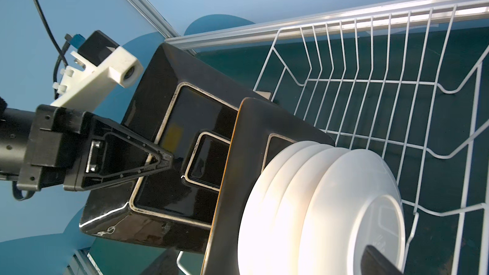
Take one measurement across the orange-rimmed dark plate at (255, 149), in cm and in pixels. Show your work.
True span ≈ 18.4 cm
Opposite edges: (203, 261), (292, 115)
Apparent span = √((292 - 203)² + (261 - 115)²) = 171 px
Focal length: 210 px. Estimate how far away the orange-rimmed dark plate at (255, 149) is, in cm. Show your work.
Distance = focal length · true span / apparent span = 210 · 18.4 / 171 = 22.6 cm
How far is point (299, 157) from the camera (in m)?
0.230
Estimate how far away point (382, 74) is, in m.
0.395
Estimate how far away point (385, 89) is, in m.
0.380
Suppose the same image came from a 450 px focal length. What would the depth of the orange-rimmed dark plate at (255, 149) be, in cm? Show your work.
Distance = focal length · true span / apparent span = 450 · 18.4 / 171 = 48.4 cm
